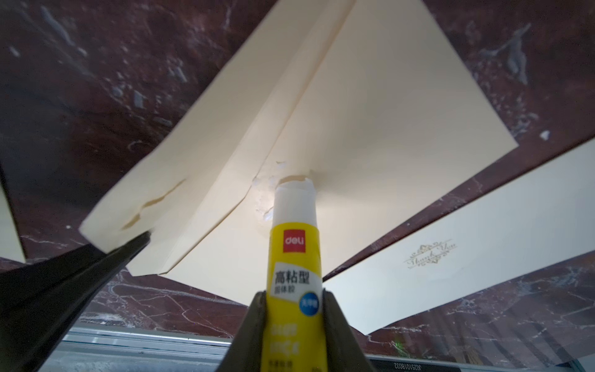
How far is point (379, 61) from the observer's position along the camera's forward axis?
0.272 ft

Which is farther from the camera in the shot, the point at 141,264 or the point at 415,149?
the point at 141,264

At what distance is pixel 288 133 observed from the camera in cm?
10.0

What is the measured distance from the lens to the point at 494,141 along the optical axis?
0.103m

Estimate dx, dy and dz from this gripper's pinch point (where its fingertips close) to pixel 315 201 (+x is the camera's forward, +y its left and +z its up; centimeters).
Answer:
(3.0, -1.3, 4.1)

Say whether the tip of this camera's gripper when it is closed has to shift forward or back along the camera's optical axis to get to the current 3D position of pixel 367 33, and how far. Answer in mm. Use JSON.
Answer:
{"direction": "back", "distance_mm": 17}

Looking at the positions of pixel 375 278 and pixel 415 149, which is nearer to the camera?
pixel 415 149

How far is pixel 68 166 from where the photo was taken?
111 millimetres

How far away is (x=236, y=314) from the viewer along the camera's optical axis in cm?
21.6

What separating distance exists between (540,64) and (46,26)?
192 millimetres

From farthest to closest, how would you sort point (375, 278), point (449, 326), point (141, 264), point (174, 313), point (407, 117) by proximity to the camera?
point (449, 326) > point (174, 313) > point (375, 278) > point (141, 264) > point (407, 117)

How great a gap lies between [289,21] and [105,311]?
29.2 cm

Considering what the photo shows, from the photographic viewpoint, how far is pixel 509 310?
8.40 inches

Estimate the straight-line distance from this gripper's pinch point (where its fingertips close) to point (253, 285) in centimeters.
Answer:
9.6

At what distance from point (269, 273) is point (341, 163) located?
0.201ft

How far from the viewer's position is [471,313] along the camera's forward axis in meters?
0.217

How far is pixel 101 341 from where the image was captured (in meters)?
0.253

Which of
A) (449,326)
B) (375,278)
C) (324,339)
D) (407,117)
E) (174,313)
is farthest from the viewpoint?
(449,326)

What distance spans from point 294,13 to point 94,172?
0.127 meters

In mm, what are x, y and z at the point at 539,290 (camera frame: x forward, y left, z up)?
(190, -225, -92)

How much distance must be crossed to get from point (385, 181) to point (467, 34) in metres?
0.065

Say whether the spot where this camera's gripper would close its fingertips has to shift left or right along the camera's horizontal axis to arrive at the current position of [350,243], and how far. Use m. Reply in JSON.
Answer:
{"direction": "right", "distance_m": 0.040}

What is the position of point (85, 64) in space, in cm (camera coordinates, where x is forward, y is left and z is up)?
(8.4, 8.4, 4.4)

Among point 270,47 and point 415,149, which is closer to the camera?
point 270,47

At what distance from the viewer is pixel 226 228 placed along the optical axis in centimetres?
13.8

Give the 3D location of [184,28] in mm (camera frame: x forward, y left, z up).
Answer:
(77, 40, 53)

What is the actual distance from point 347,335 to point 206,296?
0.168 meters
